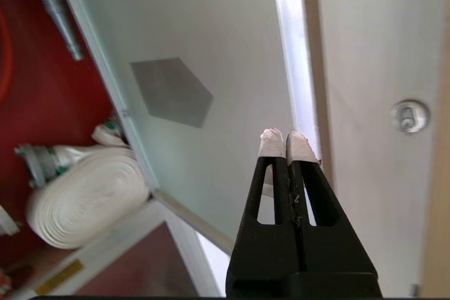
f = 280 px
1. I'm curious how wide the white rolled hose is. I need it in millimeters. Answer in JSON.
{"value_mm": 181}
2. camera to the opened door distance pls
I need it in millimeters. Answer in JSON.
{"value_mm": 455}
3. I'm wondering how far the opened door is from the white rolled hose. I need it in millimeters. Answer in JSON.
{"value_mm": 441}
